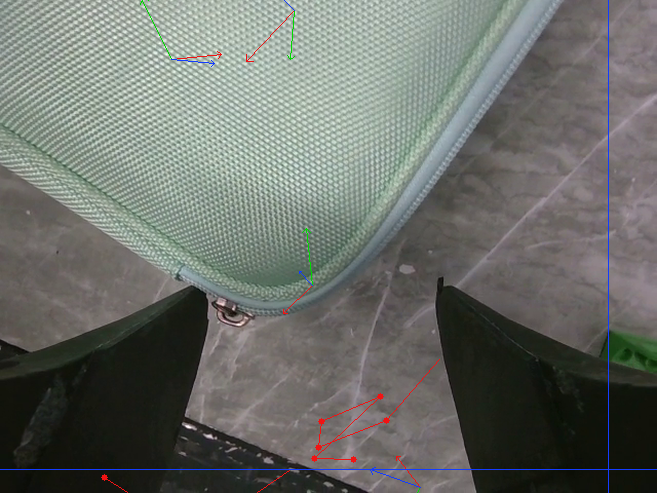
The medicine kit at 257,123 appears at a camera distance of 11.2 cm.
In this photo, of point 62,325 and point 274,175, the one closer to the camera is point 274,175.
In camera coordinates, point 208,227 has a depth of 12.0 cm.
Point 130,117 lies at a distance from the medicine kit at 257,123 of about 3.7 cm.
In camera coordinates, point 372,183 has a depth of 11.3 cm.
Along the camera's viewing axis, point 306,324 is 22.6 cm out.
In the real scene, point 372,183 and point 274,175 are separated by 2.8 cm, point to point.
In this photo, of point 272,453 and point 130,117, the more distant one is point 272,453.
